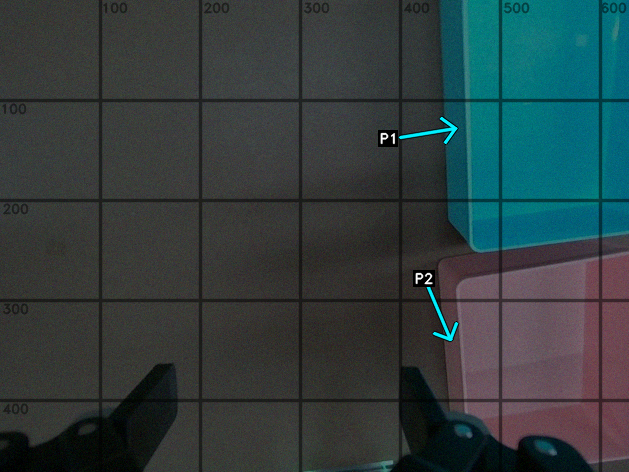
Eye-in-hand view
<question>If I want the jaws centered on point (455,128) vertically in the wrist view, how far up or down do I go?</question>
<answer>About 15.6 cm up.</answer>
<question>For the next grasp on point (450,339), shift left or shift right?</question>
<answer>I'd say right.</answer>
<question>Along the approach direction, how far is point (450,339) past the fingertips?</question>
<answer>36.5 cm forward.</answer>
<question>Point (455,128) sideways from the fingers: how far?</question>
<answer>Maybe 18.1 cm to the right.</answer>
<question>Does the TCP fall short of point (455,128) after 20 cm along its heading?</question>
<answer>yes</answer>
